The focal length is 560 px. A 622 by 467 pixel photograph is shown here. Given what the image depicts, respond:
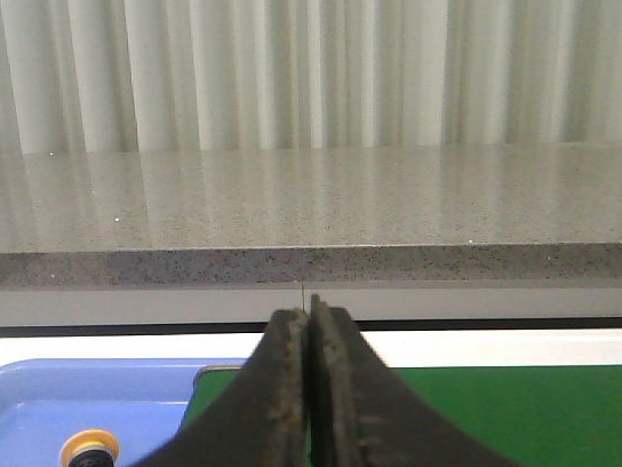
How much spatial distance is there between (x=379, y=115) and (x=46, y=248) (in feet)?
2.266

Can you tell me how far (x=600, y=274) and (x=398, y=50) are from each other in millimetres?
640

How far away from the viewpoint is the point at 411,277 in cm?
57.2

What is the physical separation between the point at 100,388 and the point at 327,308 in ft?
1.391

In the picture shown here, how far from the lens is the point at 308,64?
107.2 centimetres

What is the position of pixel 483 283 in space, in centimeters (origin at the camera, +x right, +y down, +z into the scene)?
(17.4, 5.0, 57.1)

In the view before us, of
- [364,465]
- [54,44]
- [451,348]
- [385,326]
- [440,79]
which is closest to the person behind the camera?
[364,465]

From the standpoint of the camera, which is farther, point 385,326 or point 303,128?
point 303,128

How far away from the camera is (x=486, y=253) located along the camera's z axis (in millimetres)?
558

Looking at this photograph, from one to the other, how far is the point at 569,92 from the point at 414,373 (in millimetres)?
848

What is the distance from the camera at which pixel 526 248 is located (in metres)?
0.555

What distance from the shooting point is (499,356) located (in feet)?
1.757

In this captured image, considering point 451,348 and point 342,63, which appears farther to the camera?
point 342,63

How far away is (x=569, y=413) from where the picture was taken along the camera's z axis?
0.344m

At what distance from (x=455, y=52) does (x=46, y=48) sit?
31.57 inches

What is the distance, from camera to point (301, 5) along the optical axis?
1.048 meters

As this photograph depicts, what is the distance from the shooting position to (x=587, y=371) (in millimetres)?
386

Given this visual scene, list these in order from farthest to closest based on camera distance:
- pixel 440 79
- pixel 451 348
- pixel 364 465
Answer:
1. pixel 440 79
2. pixel 451 348
3. pixel 364 465

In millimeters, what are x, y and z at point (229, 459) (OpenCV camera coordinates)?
(-9, 26, 66)

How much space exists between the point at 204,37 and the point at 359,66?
0.302 meters

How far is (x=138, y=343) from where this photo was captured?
22.87 inches

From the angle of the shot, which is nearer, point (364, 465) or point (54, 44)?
point (364, 465)

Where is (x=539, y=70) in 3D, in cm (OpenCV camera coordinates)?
(42.2, -30.2, 103.9)
